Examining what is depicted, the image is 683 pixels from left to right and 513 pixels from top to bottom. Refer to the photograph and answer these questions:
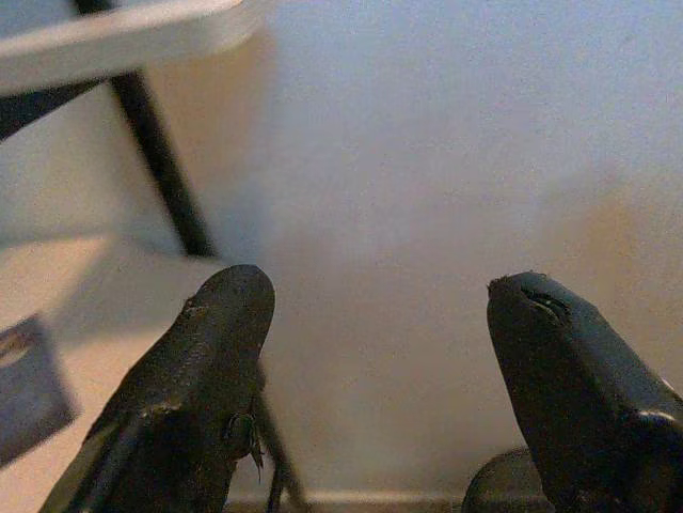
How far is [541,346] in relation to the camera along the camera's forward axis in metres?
0.07

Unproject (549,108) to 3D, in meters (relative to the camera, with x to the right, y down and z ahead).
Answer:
(0.161, -0.117, 0.343)

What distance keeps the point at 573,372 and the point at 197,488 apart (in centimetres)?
6.0

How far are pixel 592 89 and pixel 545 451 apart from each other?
1.122 ft

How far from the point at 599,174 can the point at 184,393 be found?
40.5 centimetres

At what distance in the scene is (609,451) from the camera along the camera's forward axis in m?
0.06

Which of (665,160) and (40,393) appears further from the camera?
(665,160)

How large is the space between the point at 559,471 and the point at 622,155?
1.219 ft

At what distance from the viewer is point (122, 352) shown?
28.6cm

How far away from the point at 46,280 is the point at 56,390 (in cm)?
13.8

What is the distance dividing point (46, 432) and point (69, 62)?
202mm

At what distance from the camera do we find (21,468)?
0.737 feet

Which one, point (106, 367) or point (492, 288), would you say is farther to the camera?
point (106, 367)

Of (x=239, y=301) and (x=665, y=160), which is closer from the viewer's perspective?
(x=239, y=301)

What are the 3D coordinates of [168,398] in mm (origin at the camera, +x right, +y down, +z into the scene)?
(-25, 20, 60)

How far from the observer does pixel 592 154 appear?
36.3cm

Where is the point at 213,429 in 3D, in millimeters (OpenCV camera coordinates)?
(-20, 27, 67)

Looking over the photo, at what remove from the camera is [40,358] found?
29.0cm

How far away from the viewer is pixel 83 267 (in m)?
0.37

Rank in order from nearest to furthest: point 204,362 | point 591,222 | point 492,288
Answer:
point 204,362 < point 492,288 < point 591,222

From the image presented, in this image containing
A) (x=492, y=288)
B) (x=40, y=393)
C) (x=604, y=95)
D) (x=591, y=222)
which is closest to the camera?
(x=492, y=288)

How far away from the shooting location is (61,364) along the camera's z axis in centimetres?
28.2

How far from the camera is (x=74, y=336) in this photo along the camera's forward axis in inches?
11.94
